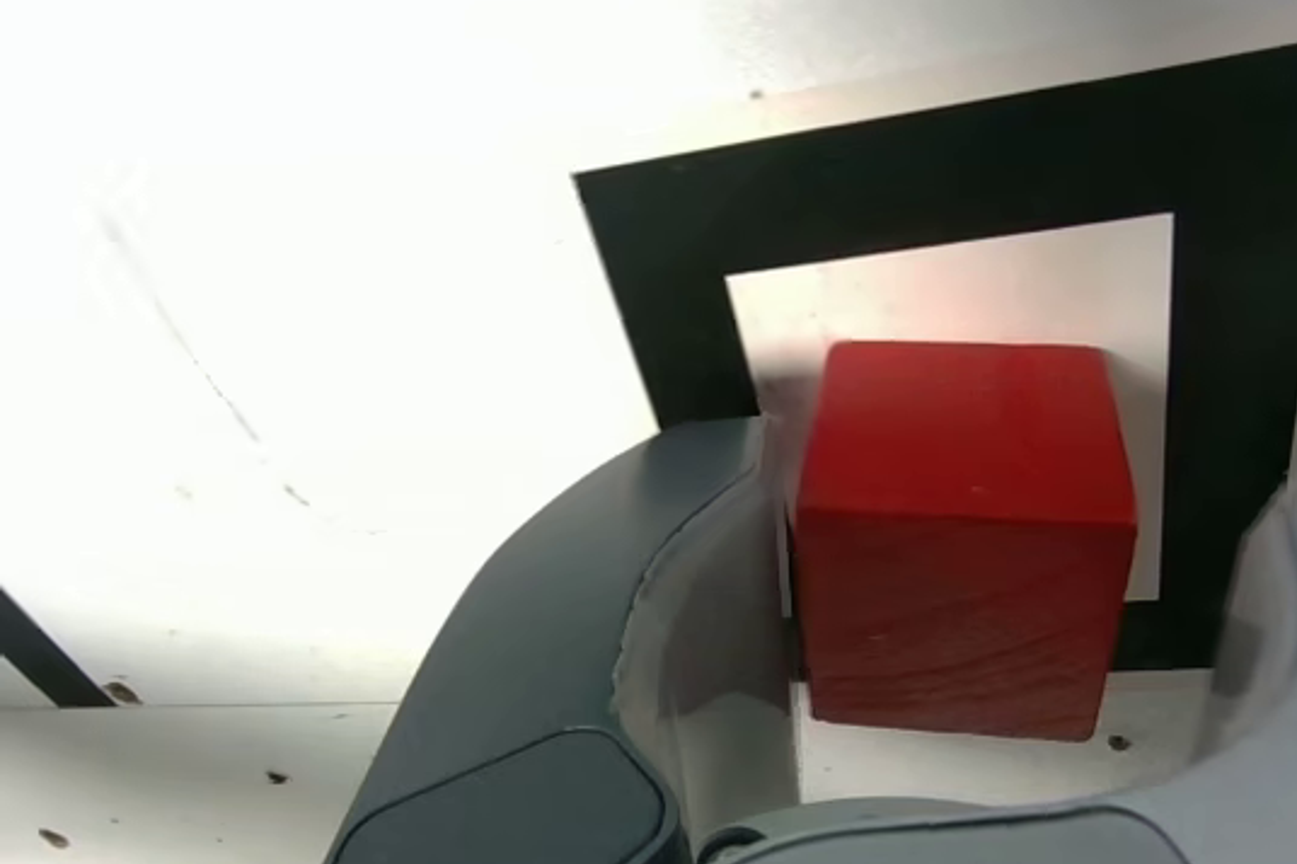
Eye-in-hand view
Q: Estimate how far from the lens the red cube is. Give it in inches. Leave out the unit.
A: 4.4
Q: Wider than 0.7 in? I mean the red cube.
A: Yes
